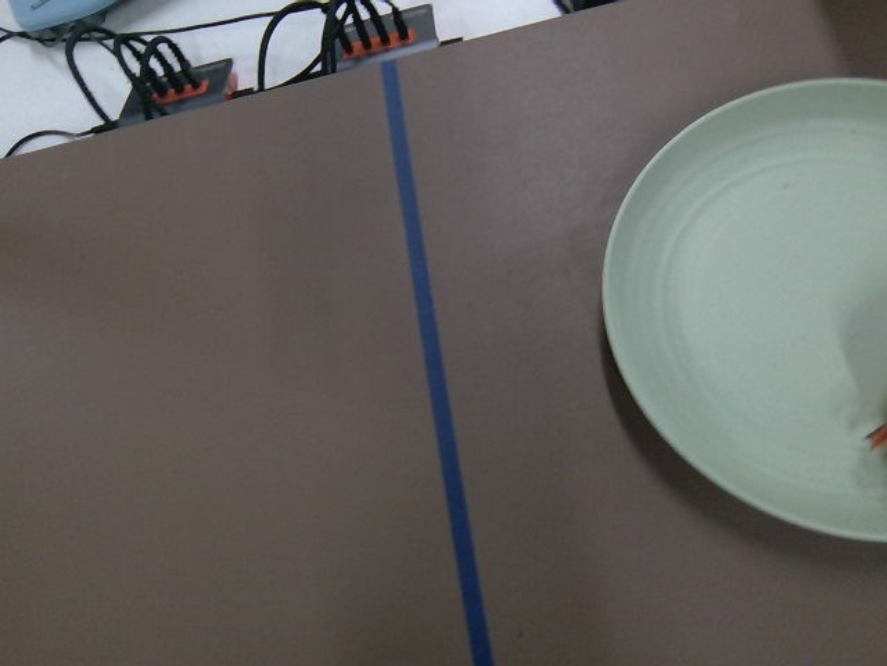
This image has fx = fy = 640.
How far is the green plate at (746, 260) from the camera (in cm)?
31.6
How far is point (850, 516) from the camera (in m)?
0.286
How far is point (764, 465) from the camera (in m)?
0.302
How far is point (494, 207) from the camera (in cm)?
36.7
